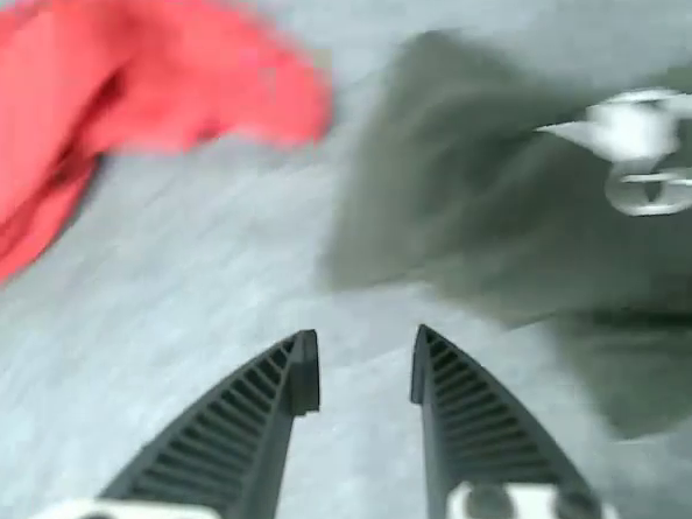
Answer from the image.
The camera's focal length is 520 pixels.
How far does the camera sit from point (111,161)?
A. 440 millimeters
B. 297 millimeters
B. 297 millimeters
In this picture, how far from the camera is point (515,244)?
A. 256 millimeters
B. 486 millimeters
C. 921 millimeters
A. 256 millimeters
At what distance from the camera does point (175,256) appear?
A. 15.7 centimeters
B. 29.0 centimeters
B. 29.0 centimeters
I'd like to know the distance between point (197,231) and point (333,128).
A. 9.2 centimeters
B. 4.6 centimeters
A. 9.2 centimeters
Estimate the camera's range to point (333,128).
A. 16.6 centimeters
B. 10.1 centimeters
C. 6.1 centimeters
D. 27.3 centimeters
D. 27.3 centimeters
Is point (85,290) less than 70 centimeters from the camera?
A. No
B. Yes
B. Yes
